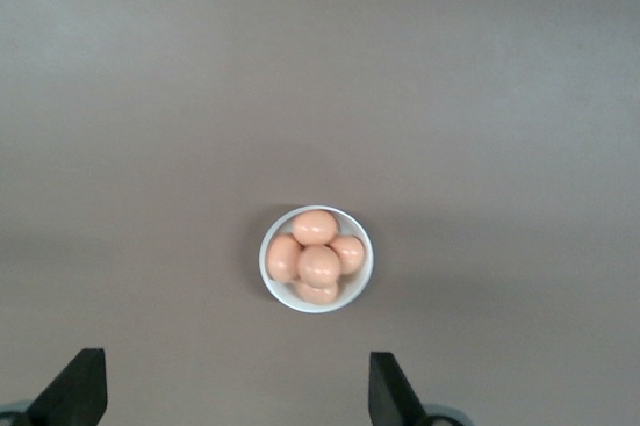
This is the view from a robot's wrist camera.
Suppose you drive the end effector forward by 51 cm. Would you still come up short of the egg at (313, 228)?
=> no
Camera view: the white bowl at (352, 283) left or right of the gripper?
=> right
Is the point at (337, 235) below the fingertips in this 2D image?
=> no
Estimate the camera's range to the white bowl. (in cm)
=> 48.9 cm
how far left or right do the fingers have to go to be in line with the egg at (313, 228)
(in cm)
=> right by 5.7 cm
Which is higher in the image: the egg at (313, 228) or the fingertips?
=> the egg at (313, 228)
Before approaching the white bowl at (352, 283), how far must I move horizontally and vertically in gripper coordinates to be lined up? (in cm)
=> right by 10.2 cm, down by 7.1 cm
